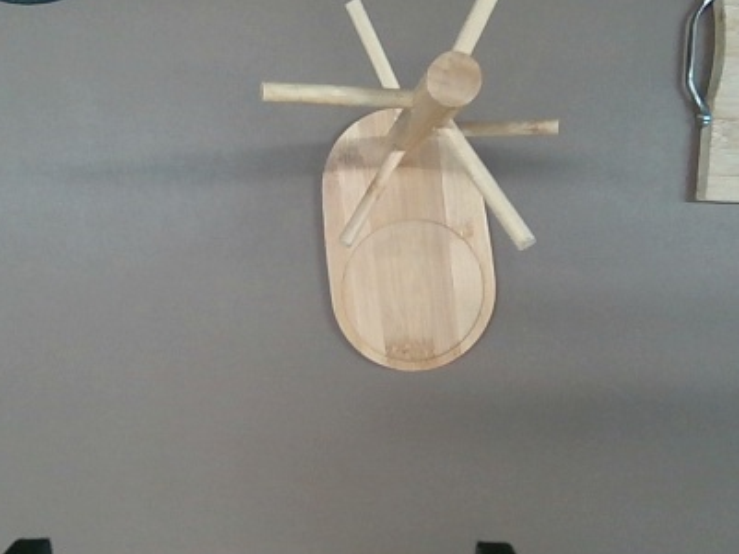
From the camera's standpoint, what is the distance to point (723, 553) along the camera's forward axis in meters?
0.645

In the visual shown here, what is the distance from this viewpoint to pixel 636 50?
614 mm

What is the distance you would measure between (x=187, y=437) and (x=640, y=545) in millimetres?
412

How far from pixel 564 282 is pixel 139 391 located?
37.7 cm

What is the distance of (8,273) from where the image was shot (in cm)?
58.9

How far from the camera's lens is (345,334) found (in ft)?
1.980

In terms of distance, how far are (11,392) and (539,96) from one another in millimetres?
516

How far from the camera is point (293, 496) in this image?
2.026ft

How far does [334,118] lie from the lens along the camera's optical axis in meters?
0.602

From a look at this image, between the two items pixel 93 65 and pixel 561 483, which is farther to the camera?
pixel 561 483

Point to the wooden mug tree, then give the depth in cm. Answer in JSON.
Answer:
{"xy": [411, 216], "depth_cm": 60.1}

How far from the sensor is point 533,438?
0.628m

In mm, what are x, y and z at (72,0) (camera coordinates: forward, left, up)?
(581, 246, 229)

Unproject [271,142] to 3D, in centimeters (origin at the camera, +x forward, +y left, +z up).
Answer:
(59.9, 8.3, 11.2)

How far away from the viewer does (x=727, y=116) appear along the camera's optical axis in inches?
23.85

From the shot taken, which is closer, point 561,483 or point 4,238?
point 4,238

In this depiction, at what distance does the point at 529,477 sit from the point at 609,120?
311 millimetres
